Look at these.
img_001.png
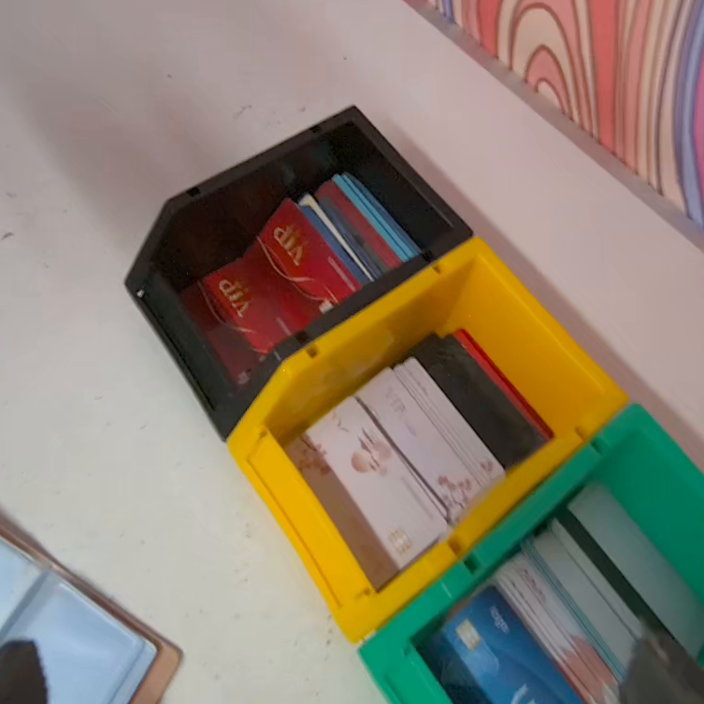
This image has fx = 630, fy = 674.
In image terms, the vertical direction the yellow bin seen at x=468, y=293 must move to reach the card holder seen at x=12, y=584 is down.
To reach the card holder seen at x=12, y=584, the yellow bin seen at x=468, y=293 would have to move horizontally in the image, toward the left.
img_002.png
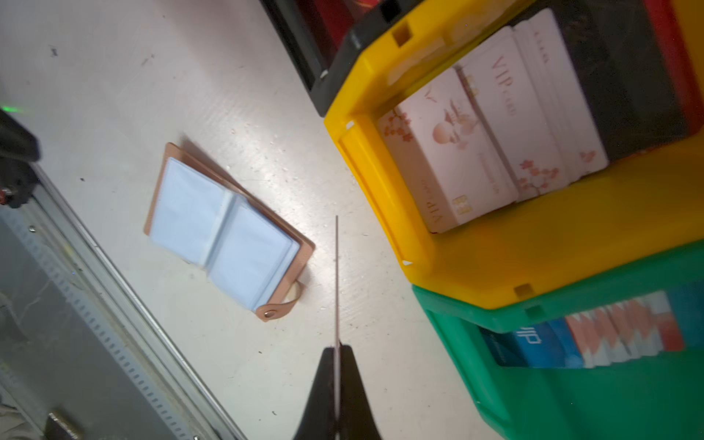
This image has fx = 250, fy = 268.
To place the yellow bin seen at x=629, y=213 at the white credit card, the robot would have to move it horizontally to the left in the image.
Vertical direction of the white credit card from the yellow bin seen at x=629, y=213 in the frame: up
